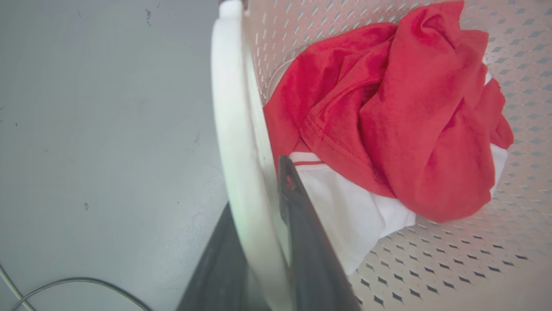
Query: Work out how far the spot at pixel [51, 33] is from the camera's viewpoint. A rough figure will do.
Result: 16 inches.
